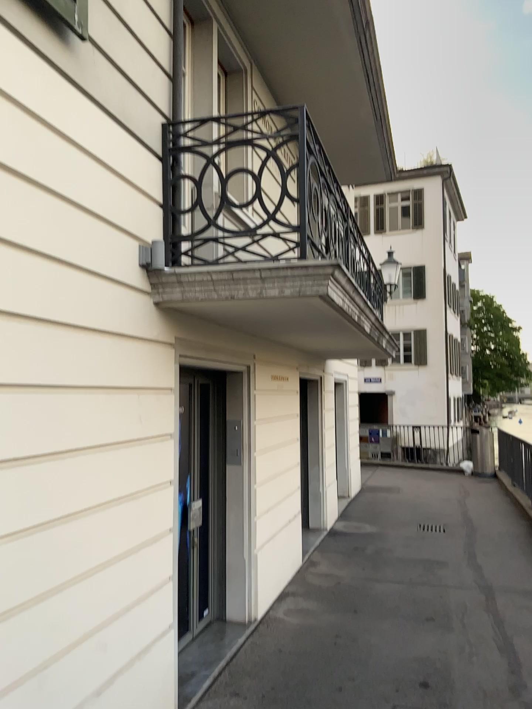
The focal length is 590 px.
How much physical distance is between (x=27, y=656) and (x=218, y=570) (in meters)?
2.78

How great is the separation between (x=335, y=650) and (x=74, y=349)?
10.3 ft

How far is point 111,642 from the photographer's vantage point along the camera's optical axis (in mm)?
2799

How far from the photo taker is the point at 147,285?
3270 mm

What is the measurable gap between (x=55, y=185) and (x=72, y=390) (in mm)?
872

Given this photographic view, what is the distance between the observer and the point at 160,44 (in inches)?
138

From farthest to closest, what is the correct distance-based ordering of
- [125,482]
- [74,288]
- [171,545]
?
[171,545]
[125,482]
[74,288]

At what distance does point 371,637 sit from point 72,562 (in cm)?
300

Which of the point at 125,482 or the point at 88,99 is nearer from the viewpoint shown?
the point at 88,99

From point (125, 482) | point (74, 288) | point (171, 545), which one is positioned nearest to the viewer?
point (74, 288)

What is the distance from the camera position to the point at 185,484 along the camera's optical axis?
15.5 ft

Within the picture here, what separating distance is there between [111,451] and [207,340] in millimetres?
1509

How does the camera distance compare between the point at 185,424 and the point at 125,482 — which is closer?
the point at 125,482

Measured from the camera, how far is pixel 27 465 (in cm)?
228

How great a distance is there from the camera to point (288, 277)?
312cm

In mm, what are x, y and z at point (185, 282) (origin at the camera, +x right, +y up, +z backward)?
(-442, 380, -3207)

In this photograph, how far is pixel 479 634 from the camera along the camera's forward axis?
4.76 meters

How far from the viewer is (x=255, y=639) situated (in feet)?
14.9

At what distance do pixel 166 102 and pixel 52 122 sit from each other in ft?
3.99

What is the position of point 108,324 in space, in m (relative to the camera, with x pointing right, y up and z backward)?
(-0.77, 0.14, -2.87)

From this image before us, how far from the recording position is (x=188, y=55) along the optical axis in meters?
4.61

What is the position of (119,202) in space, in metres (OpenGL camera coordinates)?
(-0.76, 0.77, -3.02)
